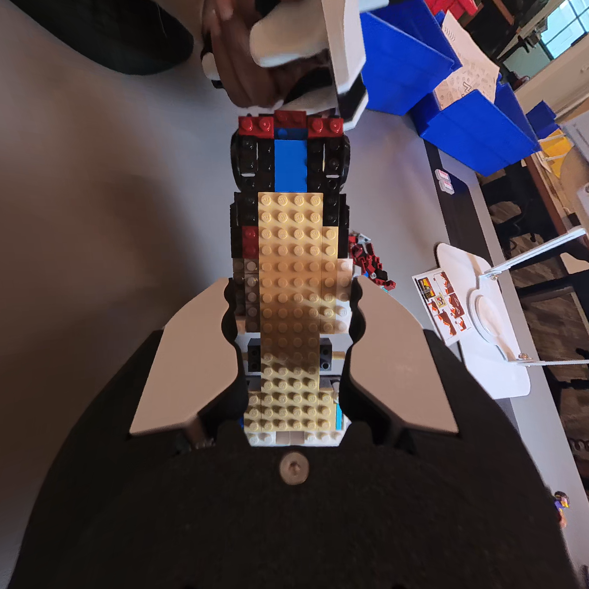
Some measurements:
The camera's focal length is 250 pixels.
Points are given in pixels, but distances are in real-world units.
distance from point 239,552 to point 546,394 is roughly 571mm
Measured from the camera, point 326,320 is 133mm away.
When point 229,361 and point 239,552 are compared by camera distance, the farther is point 229,361.
The range from the camera to point 37,70 is 176mm.
Depth-wise, of point 72,82 and point 546,394, the nearer is point 72,82.
The estimated depth of point 190,321 from the camera is 94mm.
As the crow flies, point 37,70 to point 229,361 is 262mm.
